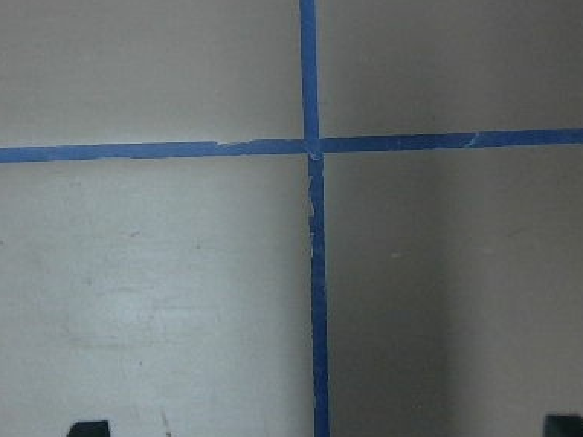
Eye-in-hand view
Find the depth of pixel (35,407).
47.9 centimeters
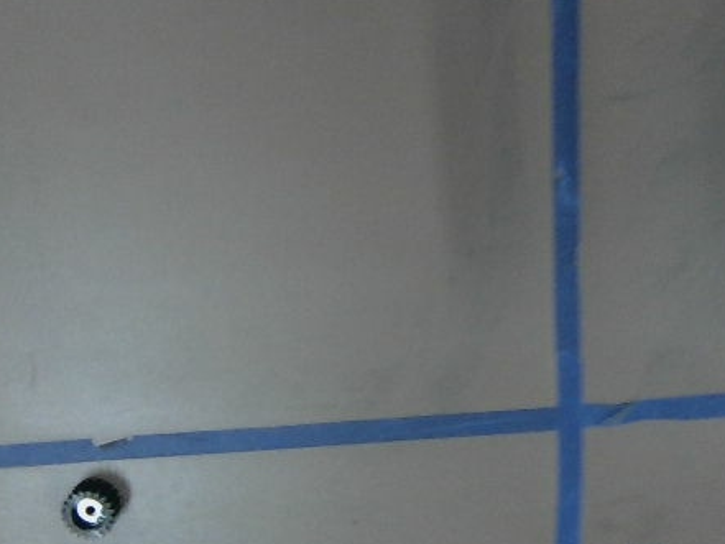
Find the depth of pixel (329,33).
27.9 centimeters
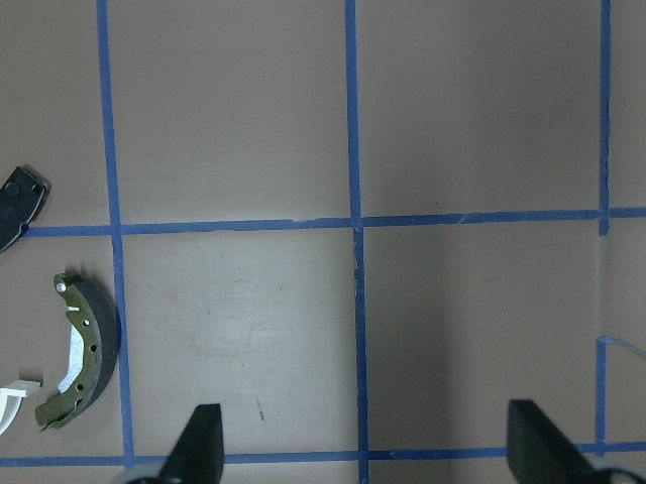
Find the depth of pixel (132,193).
46.2 centimeters
